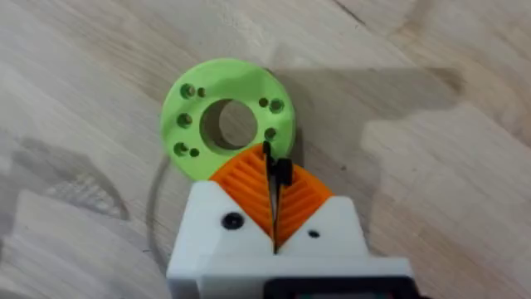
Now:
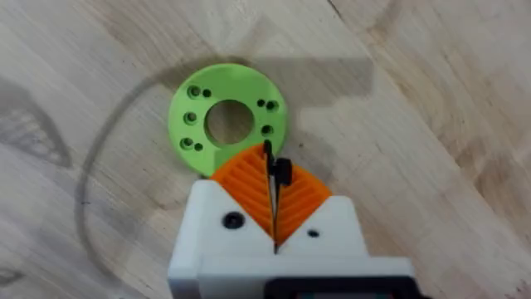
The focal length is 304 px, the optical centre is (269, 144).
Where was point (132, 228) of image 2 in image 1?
hidden
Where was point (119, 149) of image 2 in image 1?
[166, 198]
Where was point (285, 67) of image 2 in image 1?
[312, 90]
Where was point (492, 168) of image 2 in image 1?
out of view
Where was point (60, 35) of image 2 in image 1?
[103, 103]
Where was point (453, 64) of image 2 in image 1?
[516, 44]
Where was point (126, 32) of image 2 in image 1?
[156, 89]
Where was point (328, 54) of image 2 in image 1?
[357, 66]
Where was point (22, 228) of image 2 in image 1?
[99, 278]
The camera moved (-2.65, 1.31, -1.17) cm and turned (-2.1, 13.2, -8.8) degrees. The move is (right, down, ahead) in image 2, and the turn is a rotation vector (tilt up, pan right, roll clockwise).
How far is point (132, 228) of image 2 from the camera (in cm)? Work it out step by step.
Same point in image 1: hidden, so can't triangulate
Depth by eye ≈ 24.9 cm
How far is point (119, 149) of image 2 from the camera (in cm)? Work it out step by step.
Same point in image 1: (166, 198)
Lens distortion: small
With the camera's turn undone = (166, 198) rotated by (2.1, -13.2, 8.8) degrees = (73, 168)
Parallax in x = 73 − 119 = -46 px
Pixels from centre = 73 − 269 = -196 px
Depth = (focal length × move right − pixels from centre × move ahead) / parallax = (304 × (-2.65) − (-196) × (-1.17)) / (-46) = (-805.6 − 229.32) / (-46) = -1034.92 / (-46) = 22.5 cm
